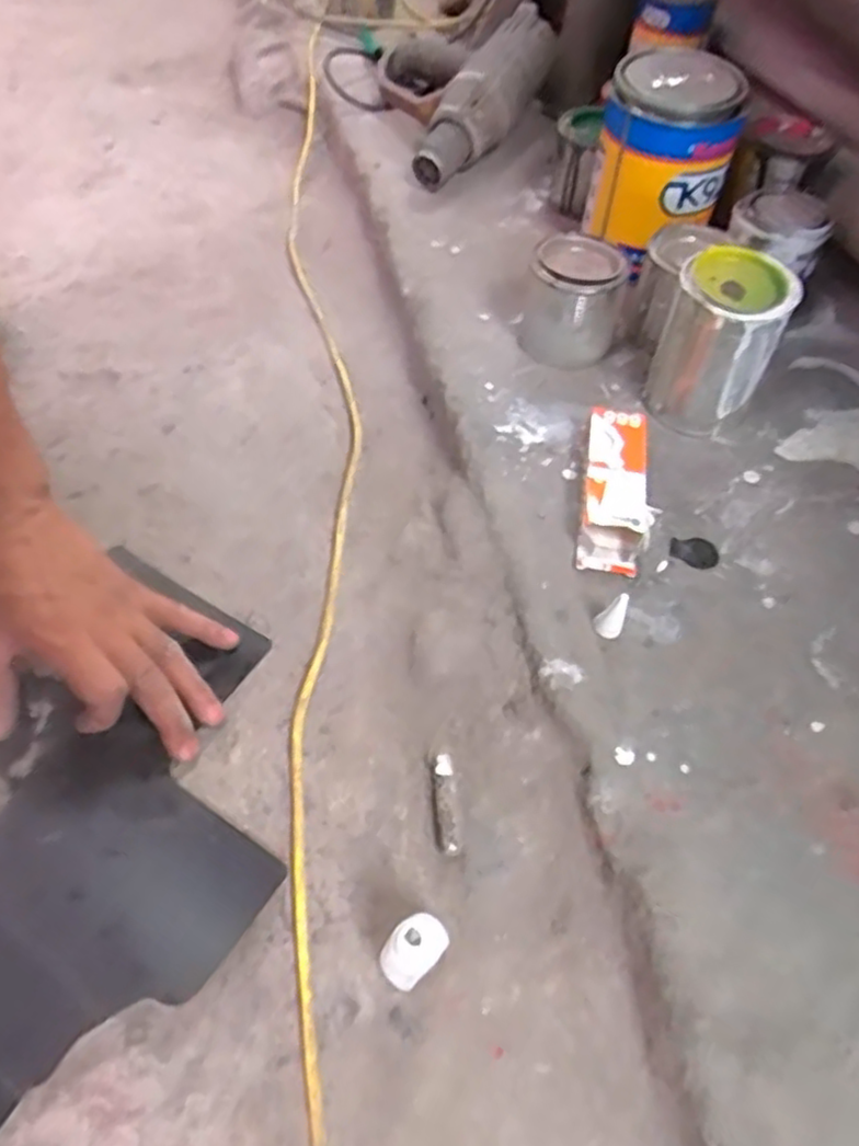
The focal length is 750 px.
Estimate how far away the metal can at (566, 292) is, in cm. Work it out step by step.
Edges: (587, 236), (557, 368)
Actual size ~ 10.4 cm
Size in pixels = sqrt((587 - 557)**2 + (368 - 236)**2) = 135 px
Distance from the camera = focal length * actual size / size in pixels = 750 * 10.4 / 135 = 57.8 cm
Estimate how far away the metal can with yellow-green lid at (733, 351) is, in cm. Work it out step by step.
Edges: (758, 251), (669, 428)
Actual size ~ 13.7 cm
Size in pixels = sqrt((758 - 669)**2 + (428 - 251)**2) = 198 px
Distance from the camera = focal length * actual size / size in pixels = 750 * 13.7 / 198 = 51.9 cm
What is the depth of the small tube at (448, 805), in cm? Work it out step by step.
Edges: (442, 752), (450, 856)
Actual size ~ 5.9 cm
Size in pixels = sqrt((450 - 442)**2 + (856 - 752)**2) = 104 px
Distance from the camera = focal length * actual size / size in pixels = 750 * 5.9 / 104 = 42.5 cm
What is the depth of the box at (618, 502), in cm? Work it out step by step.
Edges: (626, 412), (610, 573)
Actual size ~ 10.7 cm
Size in pixels = sqrt((626 - 610)**2 + (573 - 412)**2) = 162 px
Distance from the camera = focal length * actual size / size in pixels = 750 * 10.7 / 162 = 49.5 cm
